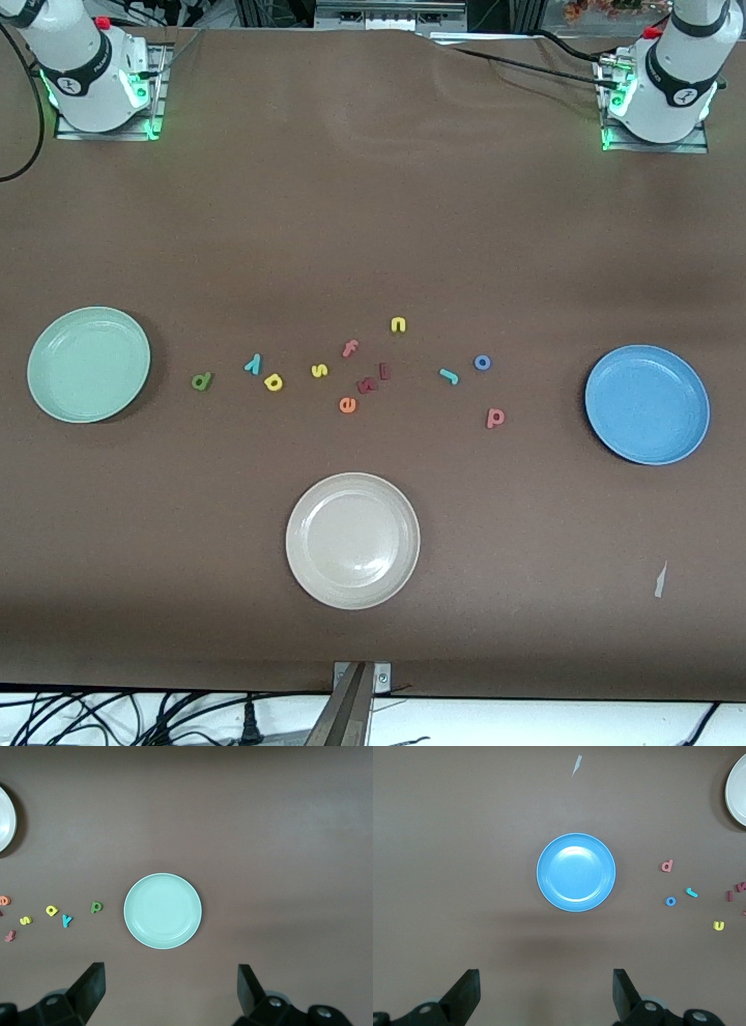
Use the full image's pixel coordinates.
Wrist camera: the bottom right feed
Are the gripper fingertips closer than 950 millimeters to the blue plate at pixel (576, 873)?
Yep
